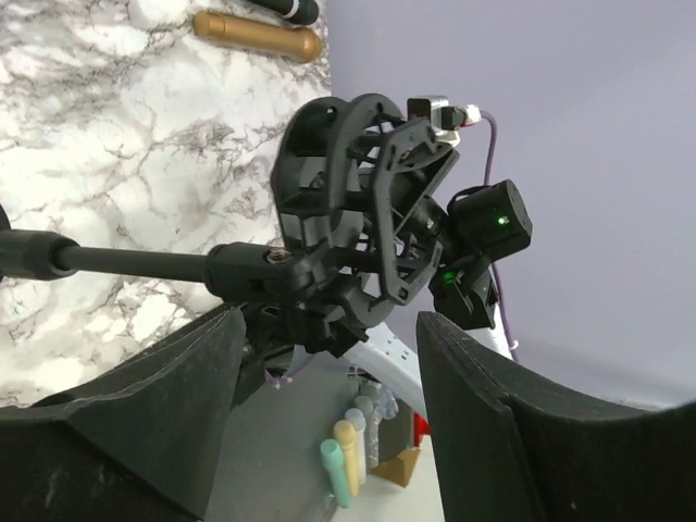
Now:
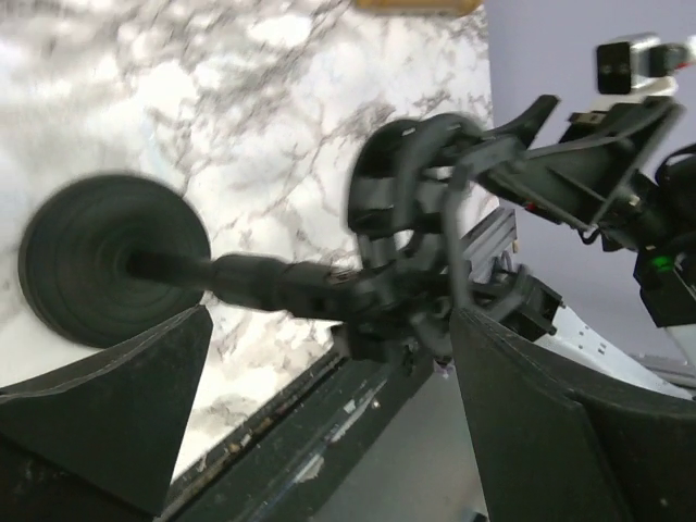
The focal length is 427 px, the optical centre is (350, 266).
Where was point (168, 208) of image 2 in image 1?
out of view
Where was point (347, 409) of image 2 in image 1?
hidden
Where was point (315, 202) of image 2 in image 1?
[141, 202]
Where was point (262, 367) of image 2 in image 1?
[65, 357]
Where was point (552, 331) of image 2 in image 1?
[365, 338]
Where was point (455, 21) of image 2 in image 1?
[298, 66]
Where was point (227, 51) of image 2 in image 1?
[49, 44]
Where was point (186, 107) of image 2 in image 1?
out of view
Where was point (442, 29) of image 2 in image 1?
[285, 71]
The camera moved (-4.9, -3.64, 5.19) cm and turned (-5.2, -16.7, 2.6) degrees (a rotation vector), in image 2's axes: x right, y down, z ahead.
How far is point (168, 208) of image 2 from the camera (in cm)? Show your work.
Match in image 1: out of view, so can't triangulate
Depth by eye: about 27.4 cm
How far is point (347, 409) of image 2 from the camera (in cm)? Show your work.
Match in image 1: hidden, so can't triangulate
Depth by eye: about 46.4 cm
